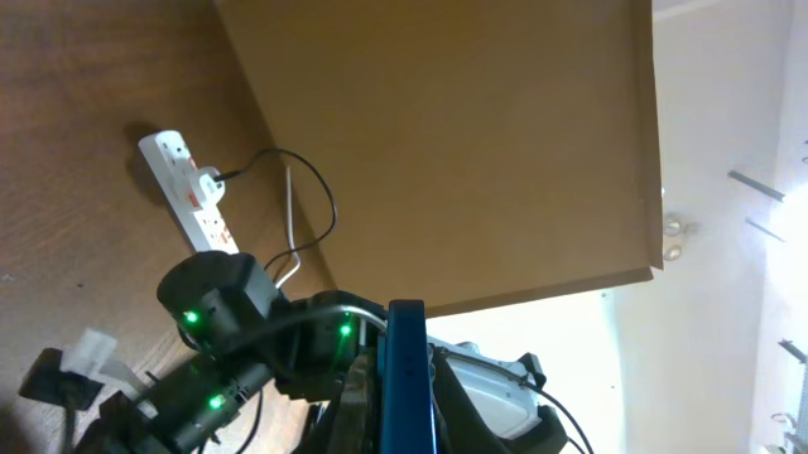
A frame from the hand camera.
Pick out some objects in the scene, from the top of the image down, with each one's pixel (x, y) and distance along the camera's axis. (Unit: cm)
brown cardboard panel: [467, 150], 88.2 cm
white power plug: [206, 192], 52.1 cm
white power strip: [192, 193], 51.2 cm

